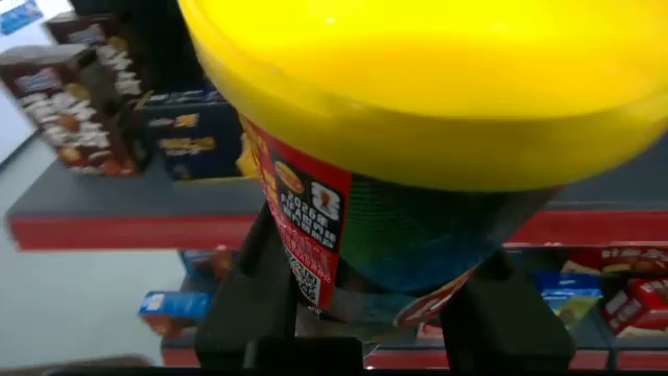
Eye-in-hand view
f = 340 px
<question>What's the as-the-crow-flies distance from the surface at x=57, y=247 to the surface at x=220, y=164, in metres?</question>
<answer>0.215 metres</answer>
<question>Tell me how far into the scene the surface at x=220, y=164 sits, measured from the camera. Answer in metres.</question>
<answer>0.390 metres</answer>
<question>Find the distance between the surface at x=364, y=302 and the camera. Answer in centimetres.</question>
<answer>7.2 centimetres</answer>
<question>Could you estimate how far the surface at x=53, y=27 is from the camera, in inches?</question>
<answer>16.1 inches</answer>
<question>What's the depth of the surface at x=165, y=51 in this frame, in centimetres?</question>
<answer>53.3 centimetres</answer>
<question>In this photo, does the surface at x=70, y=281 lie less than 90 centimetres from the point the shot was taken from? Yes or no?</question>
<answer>no</answer>
